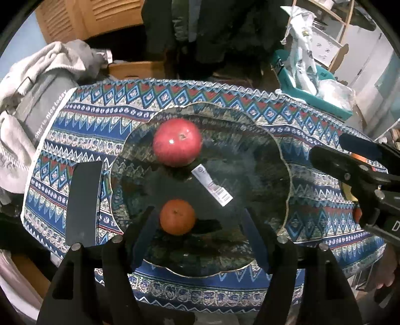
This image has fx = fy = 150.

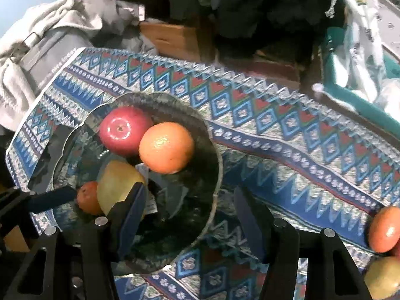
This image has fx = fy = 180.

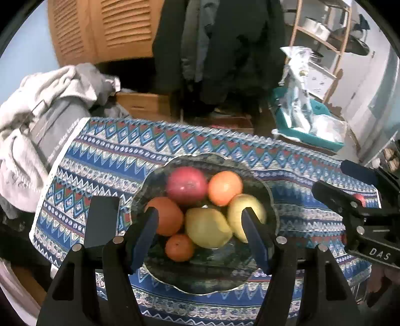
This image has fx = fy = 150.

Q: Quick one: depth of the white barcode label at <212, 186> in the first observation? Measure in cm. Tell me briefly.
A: 23.1 cm, roughly.
